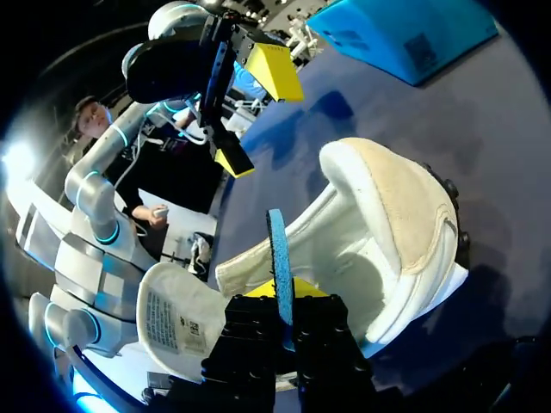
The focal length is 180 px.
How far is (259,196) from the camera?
388mm

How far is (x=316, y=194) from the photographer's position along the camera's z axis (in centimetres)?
24.4

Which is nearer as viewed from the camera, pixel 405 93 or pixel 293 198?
pixel 405 93

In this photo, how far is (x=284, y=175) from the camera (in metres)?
0.34

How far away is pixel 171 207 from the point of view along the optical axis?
2.52 metres

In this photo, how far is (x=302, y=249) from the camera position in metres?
0.12

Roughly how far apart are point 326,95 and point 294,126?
10.5 centimetres

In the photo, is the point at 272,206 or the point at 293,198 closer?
the point at 293,198

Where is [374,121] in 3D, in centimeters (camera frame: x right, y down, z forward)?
(11.4, -11.9, 19.9)

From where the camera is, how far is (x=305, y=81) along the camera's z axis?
1.546ft

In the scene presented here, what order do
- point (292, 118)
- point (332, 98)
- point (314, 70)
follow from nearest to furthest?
point (332, 98) → point (292, 118) → point (314, 70)

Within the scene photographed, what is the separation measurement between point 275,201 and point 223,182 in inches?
23.23

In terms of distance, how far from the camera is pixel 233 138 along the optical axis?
0.550 ft

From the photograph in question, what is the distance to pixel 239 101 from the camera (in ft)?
11.95

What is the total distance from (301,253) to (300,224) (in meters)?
0.03

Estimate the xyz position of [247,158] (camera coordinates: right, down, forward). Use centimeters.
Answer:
(-3.8, -5.1, 16.5)

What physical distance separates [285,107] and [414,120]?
0.45 metres

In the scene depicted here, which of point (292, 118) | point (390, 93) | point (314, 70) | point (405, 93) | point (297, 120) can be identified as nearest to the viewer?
point (405, 93)

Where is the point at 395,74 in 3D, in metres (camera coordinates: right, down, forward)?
(0.160, -0.203, 0.174)

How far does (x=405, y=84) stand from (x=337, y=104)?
0.14 metres

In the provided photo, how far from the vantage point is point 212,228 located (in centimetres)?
314.6

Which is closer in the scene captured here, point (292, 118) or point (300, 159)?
point (300, 159)
